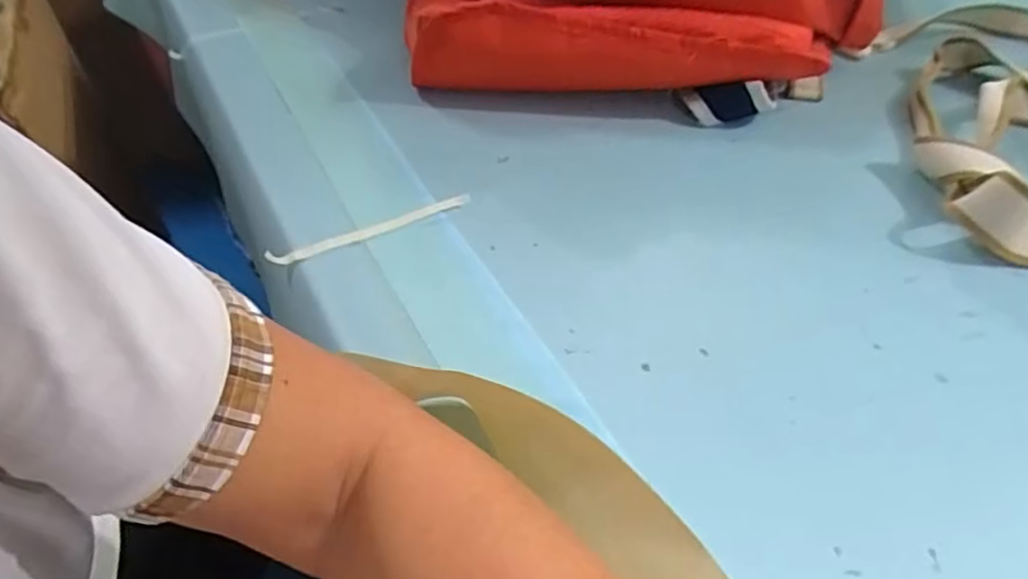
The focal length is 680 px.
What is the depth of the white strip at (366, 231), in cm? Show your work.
Edge pixels: (267, 261), (467, 202)
Physical size ≈ 13.8 cm
Apparent size = √((467 - 267)² + (261 - 202)²) = 209 px
Distance from the camera = focal length × physical size / apparent size = 680 × 13.8 / 209 = 44.9 cm
